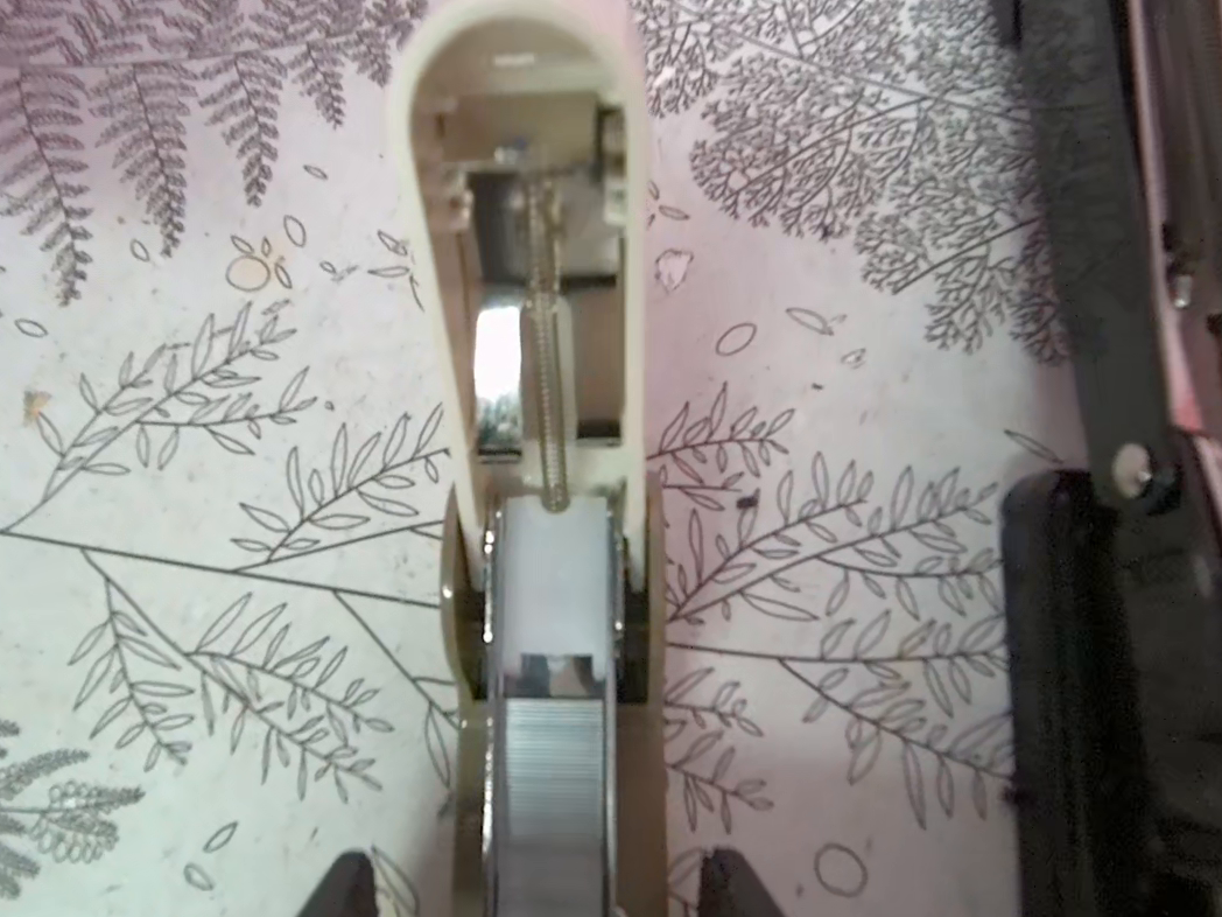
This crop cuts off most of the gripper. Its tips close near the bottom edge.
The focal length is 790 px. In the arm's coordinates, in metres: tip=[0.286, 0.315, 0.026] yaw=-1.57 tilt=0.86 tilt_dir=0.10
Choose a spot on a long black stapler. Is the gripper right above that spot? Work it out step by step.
Long black stapler: pixel (1188, 498)
Spot straight below the gripper: (529, 899)
Offset right in the image ≈ 0.075 m
Offset up in the image ≈ 0.039 m
Image right, in the arm's axes = (cos(yaw), sin(yaw)) = (cos(-1.57), sin(-1.57)) = (0.001, -1.000)
Image up, in the arm's axes = (-sin(yaw), cos(yaw)) = (1.000, 0.001)
Move = offset right * image right + offset up * image up = 0.075 * (0.001, -1.000) + 0.039 * (1.000, 0.001) = (0.039, -0.075) m
New position = tip + move = (0.286, 0.315) + (0.039, -0.075) = (0.325, 0.240) m
Distance to move = sqrt(0.039^2 + (-0.075)^2) = 0.085 m
Lined up (within 0.02 m)? 0.085 >= 0.02, so no
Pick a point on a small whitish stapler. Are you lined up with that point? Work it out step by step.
Small whitish stapler: pixel (415, 172)
Spot straight below the gripper: (529, 899)
Offset right in the image ≈ -0.004 m
Offset up in the image ≈ 0.058 m
Image right, in the arm's axes = (cos(yaw), sin(yaw)) = (cos(-1.57), sin(-1.57)) = (0.001, -1.000)
Image up, in the arm's axes = (-sin(yaw), cos(yaw)) = (1.000, 0.001)
Move = offset right * image right + offset up * image up = -0.004 * (0.001, -1.000) + 0.058 * (1.000, 0.001) = (0.058, 0.004) m
New position = tip + move = (0.286, 0.315) + (0.058, 0.004) = (0.344, 0.319) m
Distance to move = sqrt(0.058^2 + 0.004^2) = 0.058 m
Lined up (within 0.02 m)? 0.058 >= 0.02, so no
